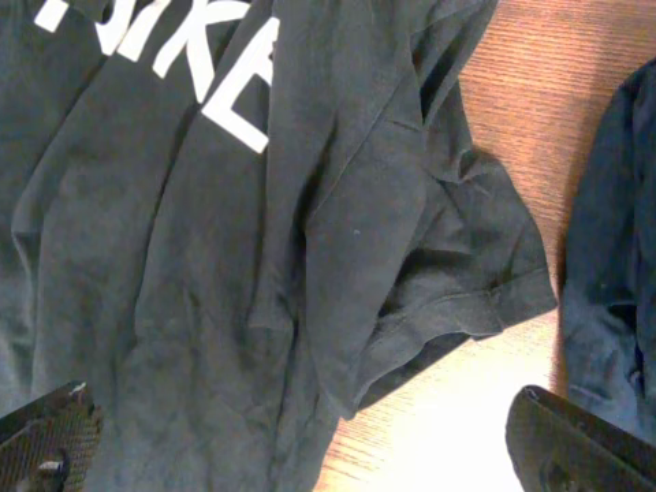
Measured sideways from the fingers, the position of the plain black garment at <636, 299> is 172 mm to the right.
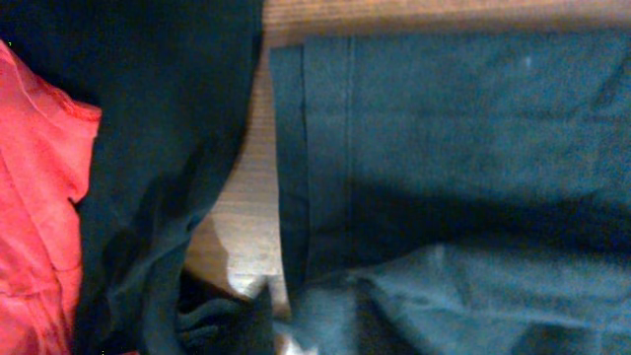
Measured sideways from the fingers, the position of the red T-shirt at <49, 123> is 143 mm to the left.
